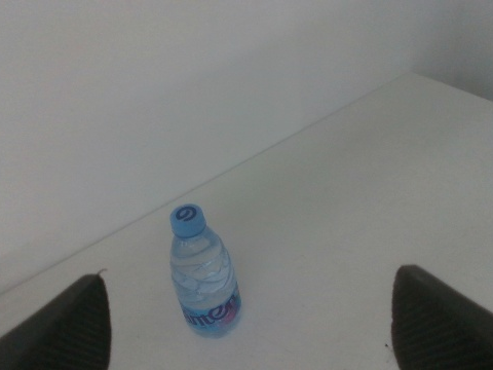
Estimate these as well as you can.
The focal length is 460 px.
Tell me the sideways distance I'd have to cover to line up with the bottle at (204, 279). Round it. Should be 3 cm to the left.
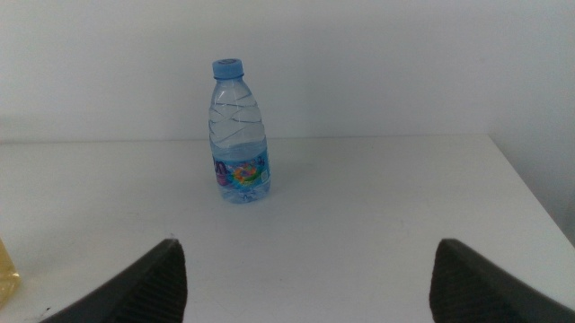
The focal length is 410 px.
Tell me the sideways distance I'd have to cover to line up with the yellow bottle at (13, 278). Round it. Should be 26 cm to the left.
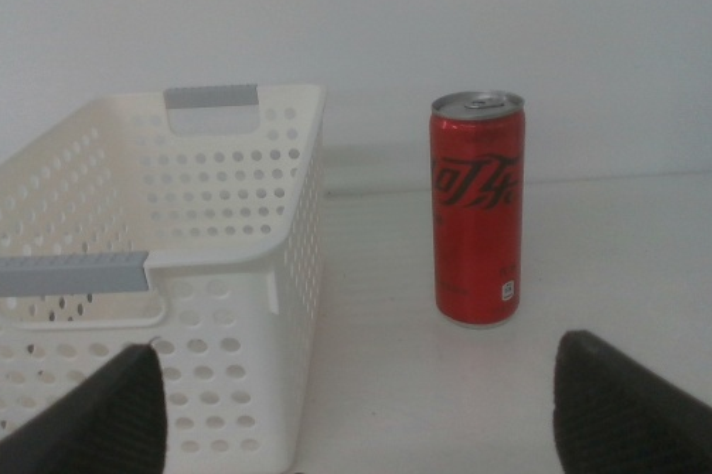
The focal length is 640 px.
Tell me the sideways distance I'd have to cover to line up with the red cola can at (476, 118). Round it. Should be 7 cm to the right.
